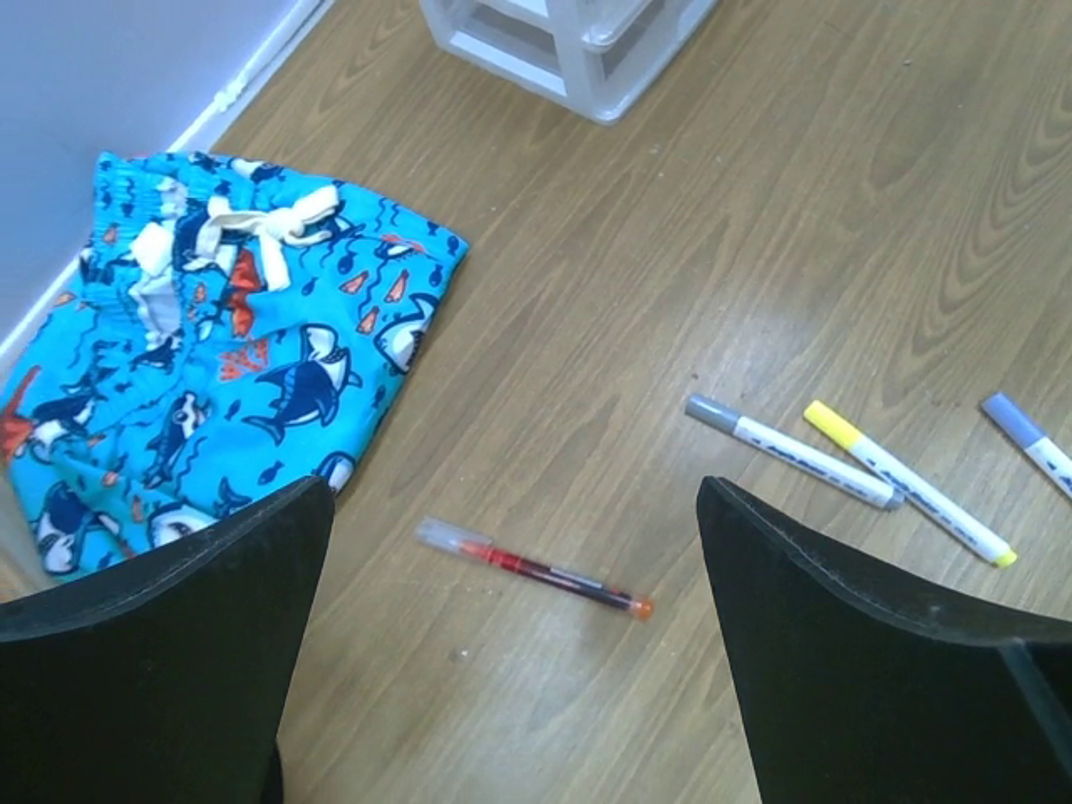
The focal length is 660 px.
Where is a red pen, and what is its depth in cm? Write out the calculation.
Location: (536, 570)
Opposite edges: (418, 528), (653, 608)
Size in the image = √((653 - 418)² + (608 - 528)²) = 248 px
Physical size ≈ 14.2 cm
Distance from the camera = focal length × physical size / size in the image = 660 × 14.2 / 248 = 37.8 cm
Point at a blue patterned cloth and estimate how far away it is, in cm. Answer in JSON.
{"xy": [201, 386], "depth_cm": 42.0}
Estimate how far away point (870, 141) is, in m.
0.407
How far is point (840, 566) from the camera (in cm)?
9.2
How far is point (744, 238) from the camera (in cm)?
40.6
